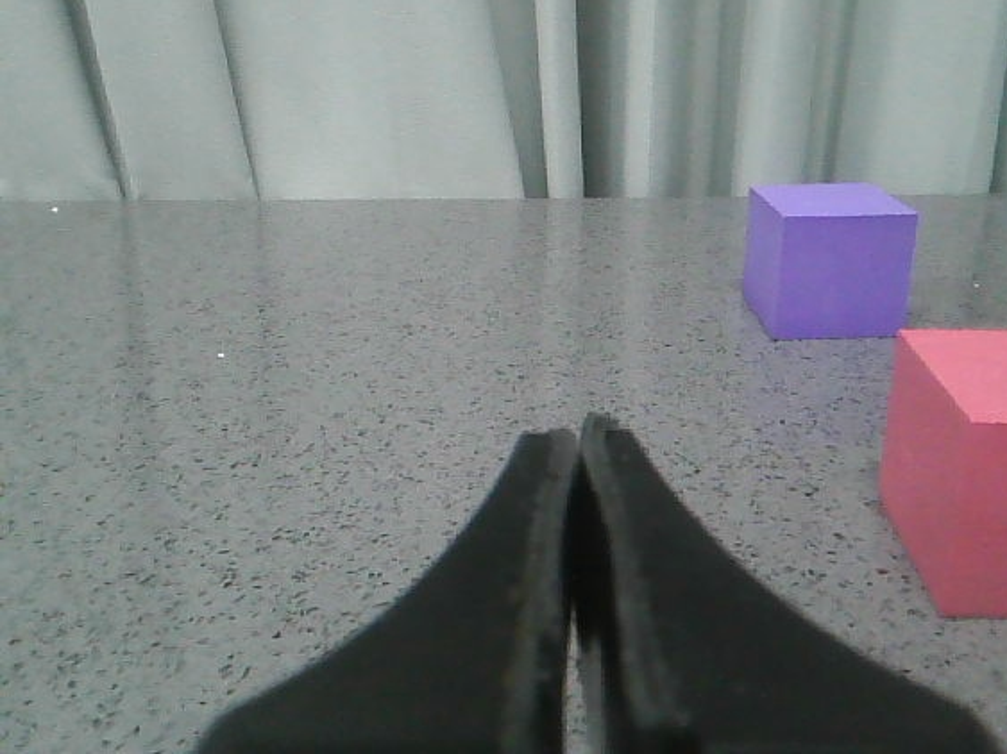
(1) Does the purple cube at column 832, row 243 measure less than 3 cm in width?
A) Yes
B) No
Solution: B) No
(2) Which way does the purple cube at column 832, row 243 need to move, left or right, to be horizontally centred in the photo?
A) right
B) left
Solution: B) left
